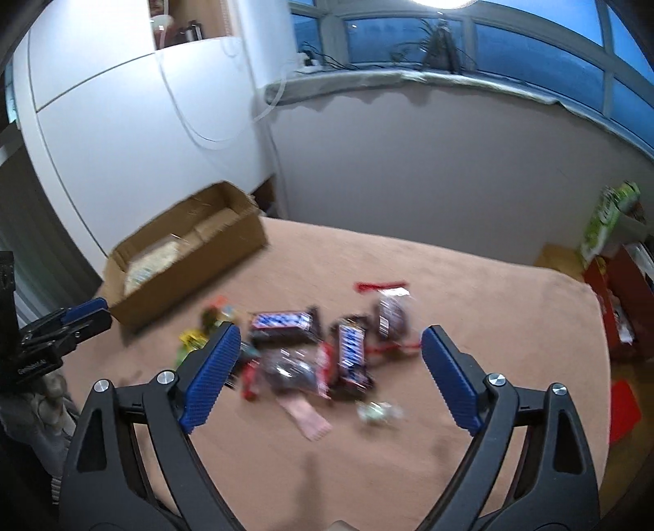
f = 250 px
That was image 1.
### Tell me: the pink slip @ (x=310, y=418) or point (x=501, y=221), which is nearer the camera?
The pink slip @ (x=310, y=418)

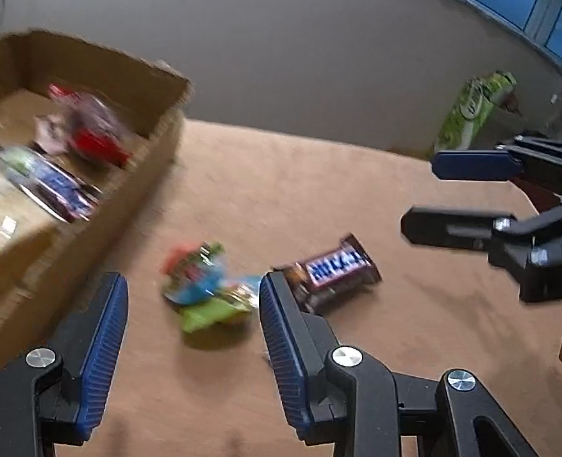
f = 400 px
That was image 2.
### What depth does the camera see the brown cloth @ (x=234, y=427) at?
17.6 cm

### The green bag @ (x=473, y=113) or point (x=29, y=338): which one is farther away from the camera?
The green bag @ (x=473, y=113)

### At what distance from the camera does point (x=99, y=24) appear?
58.5 cm

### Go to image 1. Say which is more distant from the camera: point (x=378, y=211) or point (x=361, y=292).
Point (x=378, y=211)

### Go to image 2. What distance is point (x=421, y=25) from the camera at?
75.3 cm

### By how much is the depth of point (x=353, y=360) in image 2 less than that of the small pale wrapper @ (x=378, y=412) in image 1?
9.7 cm

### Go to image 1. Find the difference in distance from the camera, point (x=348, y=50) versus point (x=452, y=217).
34.1 cm

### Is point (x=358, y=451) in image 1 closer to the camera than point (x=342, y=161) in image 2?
Yes

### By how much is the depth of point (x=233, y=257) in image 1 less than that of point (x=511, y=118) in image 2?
57.3 cm

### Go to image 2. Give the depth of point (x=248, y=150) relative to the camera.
33.3 cm

